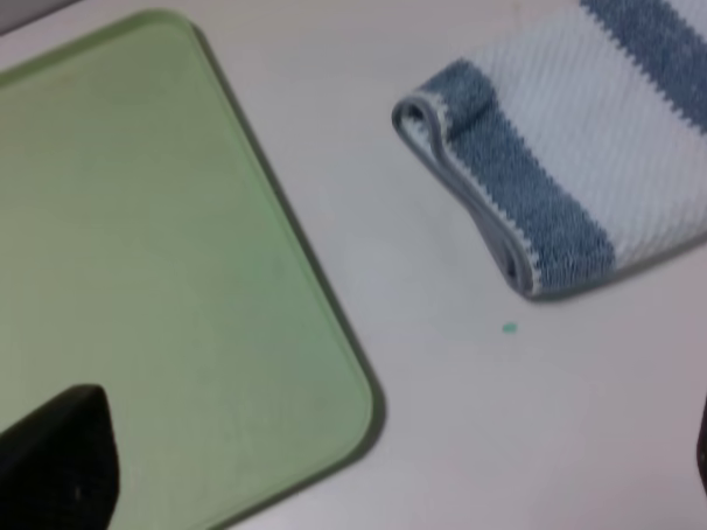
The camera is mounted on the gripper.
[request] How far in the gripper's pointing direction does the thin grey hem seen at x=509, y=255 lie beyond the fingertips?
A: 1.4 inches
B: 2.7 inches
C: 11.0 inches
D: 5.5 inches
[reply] C: 11.0 inches
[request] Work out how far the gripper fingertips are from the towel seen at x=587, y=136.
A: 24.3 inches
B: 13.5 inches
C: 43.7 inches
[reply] B: 13.5 inches
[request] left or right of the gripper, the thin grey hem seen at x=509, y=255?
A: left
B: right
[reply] B: right
